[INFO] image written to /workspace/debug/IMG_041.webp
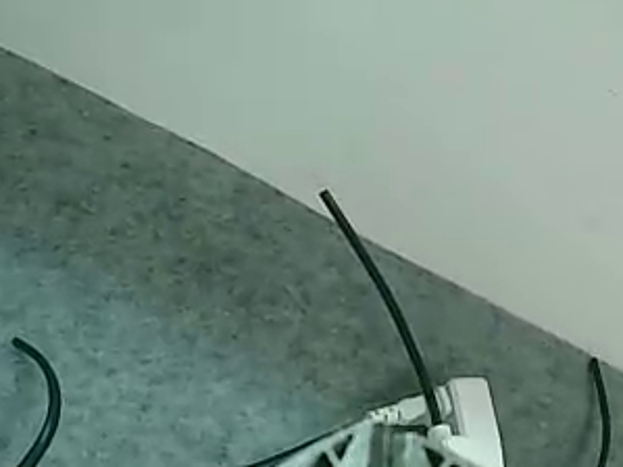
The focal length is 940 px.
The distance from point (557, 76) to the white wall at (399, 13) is 2.8 inches.
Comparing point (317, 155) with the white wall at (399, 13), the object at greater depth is point (317, 155).
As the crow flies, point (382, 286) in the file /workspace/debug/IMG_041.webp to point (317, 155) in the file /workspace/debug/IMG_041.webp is 2.9 inches.
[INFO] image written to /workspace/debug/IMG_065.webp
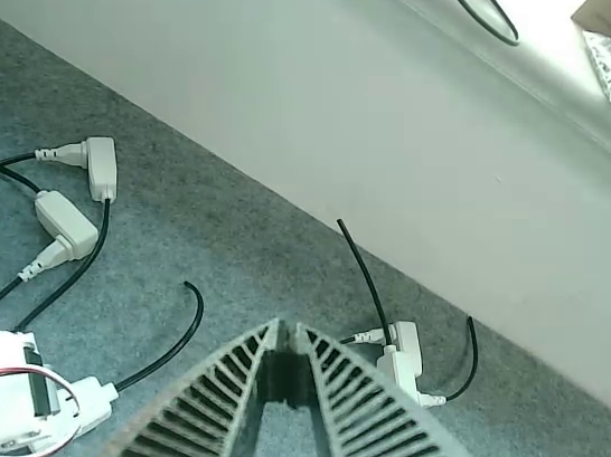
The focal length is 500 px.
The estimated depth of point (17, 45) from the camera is 19.4 inches.
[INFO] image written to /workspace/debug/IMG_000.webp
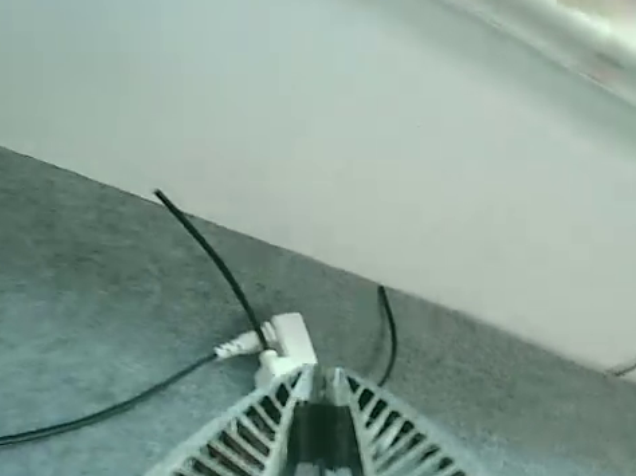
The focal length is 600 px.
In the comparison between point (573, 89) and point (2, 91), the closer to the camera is point (573, 89).
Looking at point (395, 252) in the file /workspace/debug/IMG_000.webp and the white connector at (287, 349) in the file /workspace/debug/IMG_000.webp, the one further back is point (395, 252) in the file /workspace/debug/IMG_000.webp.
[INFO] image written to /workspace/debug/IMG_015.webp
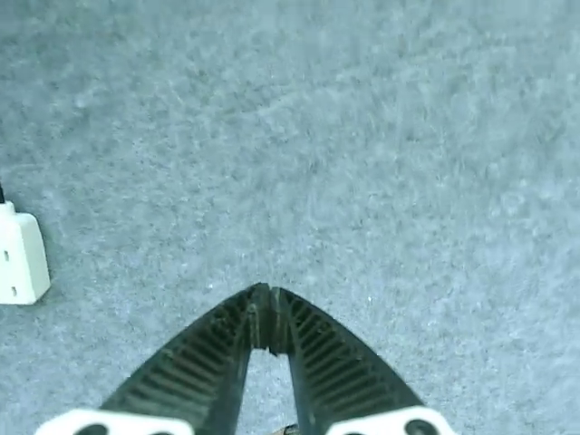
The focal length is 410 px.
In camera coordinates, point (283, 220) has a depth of 9.0 inches.
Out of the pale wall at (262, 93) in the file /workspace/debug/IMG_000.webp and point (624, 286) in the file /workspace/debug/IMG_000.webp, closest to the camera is the pale wall at (262, 93) in the file /workspace/debug/IMG_000.webp.
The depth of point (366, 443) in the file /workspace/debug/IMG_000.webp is 4.1 inches.
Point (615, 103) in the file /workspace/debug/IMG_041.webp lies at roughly 15.4 inches from the camera.
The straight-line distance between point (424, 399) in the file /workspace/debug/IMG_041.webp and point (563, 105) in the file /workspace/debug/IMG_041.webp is 5.9 inches.
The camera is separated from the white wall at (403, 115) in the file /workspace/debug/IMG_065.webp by 15.7 inches.
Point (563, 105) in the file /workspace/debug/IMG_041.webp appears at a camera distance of 15.8 inches.
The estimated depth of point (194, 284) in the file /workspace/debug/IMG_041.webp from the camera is 18.0 inches.
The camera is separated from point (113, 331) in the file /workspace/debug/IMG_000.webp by 15.2 inches.
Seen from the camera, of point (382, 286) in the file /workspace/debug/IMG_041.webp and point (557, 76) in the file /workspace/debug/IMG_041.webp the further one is point (382, 286) in the file /workspace/debug/IMG_041.webp.
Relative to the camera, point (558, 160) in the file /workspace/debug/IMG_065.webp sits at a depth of 14.7 inches.
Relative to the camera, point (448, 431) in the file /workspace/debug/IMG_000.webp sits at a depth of 17.2 inches.
